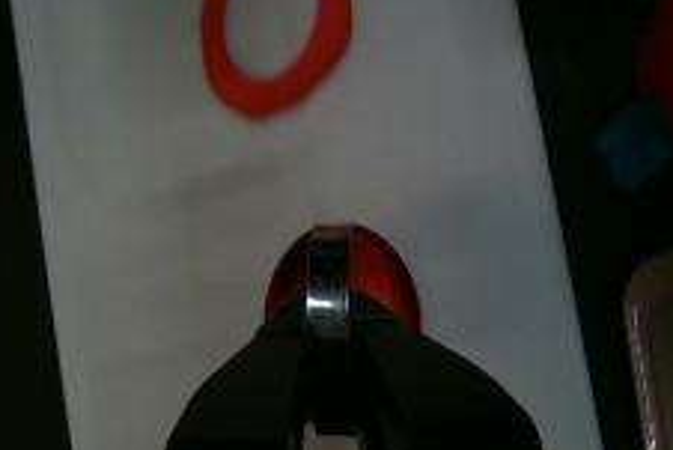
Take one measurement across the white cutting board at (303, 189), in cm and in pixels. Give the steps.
Actual size ≈ 29.6 cm
Endpoints: (44, 226), (542, 156)
Size in pixels = √((542 - 44)² + (226 - 156)²) = 503 px
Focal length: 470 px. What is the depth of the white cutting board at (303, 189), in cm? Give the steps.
Distance from the camera = focal length × actual size / size in pixels = 470 × 29.6 / 503 = 27.7 cm
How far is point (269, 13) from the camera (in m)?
0.274
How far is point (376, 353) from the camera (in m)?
0.099
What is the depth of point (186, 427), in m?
0.077
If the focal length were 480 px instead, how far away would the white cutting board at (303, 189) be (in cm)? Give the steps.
Distance from the camera = focal length × actual size / size in pixels = 480 × 29.6 / 503 = 28.2 cm
